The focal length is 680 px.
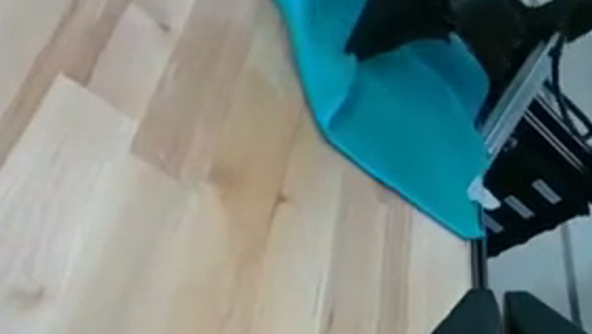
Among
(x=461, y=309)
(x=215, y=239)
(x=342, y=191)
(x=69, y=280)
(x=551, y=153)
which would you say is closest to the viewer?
(x=461, y=309)

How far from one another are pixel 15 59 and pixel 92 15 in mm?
57

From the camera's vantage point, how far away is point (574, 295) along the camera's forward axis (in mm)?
2463

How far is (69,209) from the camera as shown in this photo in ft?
1.07

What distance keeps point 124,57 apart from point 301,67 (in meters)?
0.13

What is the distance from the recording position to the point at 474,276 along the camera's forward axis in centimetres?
51.6

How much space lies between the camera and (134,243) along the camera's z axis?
0.34m

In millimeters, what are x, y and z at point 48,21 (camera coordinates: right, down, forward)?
(-118, -71, 369)

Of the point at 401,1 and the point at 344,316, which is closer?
the point at 344,316

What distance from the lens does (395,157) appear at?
1.676ft

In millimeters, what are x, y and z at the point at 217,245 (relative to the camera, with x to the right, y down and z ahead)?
(-39, 41, 369)

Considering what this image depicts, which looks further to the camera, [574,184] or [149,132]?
[574,184]

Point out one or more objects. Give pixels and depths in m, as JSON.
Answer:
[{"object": "teal towel", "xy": [388, 115], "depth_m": 0.531}]

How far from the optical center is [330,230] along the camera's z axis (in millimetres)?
432

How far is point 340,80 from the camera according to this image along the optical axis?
0.50 m

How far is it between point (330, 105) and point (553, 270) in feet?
7.28

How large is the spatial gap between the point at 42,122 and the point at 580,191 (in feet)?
1.95

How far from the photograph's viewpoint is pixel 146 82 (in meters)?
0.39
